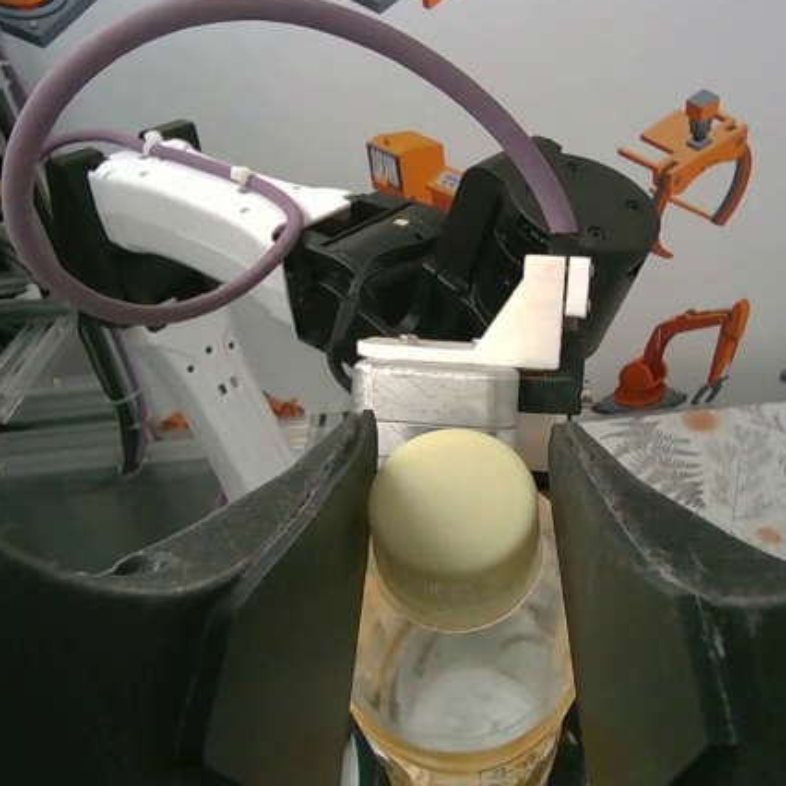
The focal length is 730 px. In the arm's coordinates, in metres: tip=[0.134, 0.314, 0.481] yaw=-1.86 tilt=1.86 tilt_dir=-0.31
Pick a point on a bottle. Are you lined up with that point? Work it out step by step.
Bottle: pixel (464, 685)
Spot straight below the gripper: below the image
Error right in the image: about -0.002 m
Error up in the image: about -0.033 m (measured parallel to the ground, though from here the point appears above the landing spot)
Image right, in the arm's axes = (cos(yaw), sin(yaw)) = (cos(-1.86), sin(-1.86)) = (-0.285, -0.958)
Image up, in the arm's axes = (-sin(yaw), cos(yaw)) = (0.958, -0.285)
Move = error right * image right + error up * image up = -0.002 * (-0.285, -0.958) + (-0.033) * (0.958, -0.285) = (-0.031, 0.011) m
Target = tip + move = (0.134, 0.314) + (-0.031, 0.011) = (0.103, 0.325) m
Distance to move = sqrt((-0.031)^2 + 0.011^2) = 0.033 m
Lined up (within 0.02 m)? 0.033 >= 0.02, so no
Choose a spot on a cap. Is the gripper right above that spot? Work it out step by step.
Cap: pixel (456, 500)
Spot straight below the gripper: below the image
Error right in the image: about 0.000 m
Error up in the image: about -0.026 m (measured parallel to the ground, though from here the point appears above the landing spot)
Image right, in the arm's axes = (cos(yaw), sin(yaw)) = (cos(-1.86), sin(-1.86)) = (-0.285, -0.958)
Image up, in the arm's axes = (-sin(yaw), cos(yaw)) = (0.958, -0.285)
Move = error right * image right + error up * image up = 0.000 * (-0.285, -0.958) + (-0.026) * (0.958, -0.285) = (-0.025, 0.007) m
Target = tip + move = (0.134, 0.314) + (-0.025, 0.007) = (0.109, 0.321) m
Distance to move = sqrt((-0.025)^2 + 0.007^2) = 0.026 m
Lined up (within 0.02 m)? 0.026 >= 0.02, so no
